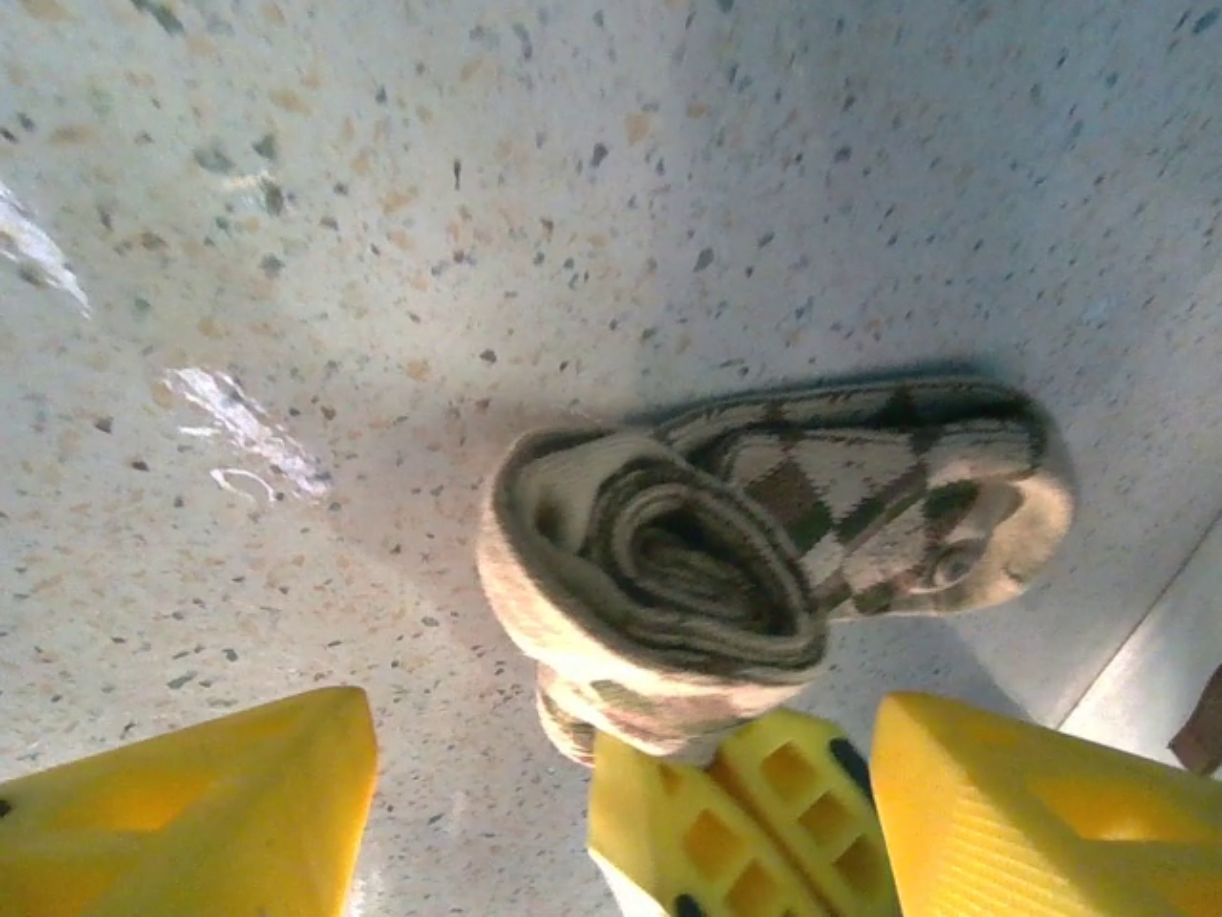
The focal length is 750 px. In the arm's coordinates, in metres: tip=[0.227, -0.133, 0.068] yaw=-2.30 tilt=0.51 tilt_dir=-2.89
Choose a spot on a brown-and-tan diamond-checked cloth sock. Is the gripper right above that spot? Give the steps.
Brown-and-tan diamond-checked cloth sock: pixel (673, 562)
Where the gripper would land: (514, 508)
Error right in the picture ≈ 0.025 m
Error up in the picture ≈ -0.016 m
Picture right, in the arm's axes = (cos(yaw), sin(yaw)) = (cos(-2.30), sin(-2.30)) = (-0.666, -0.746)
Picture up, in the arm's axes = (-sin(yaw), cos(yaw)) = (0.746, -0.666)
Move = error right × picture right + error up × picture up = 0.025 × (-0.666, -0.746) + (-0.016) × (0.746, -0.666) = (-0.029, -0.008) m
New position = tip + move = (0.227, -0.133) + (-0.029, -0.008) = (0.198, -0.141) m
Length of the move = √((-0.029)² + (-0.008)²) = 0.030 m
Lined up (within 0.02 m)? 0.030 ≥ 0.02, so no
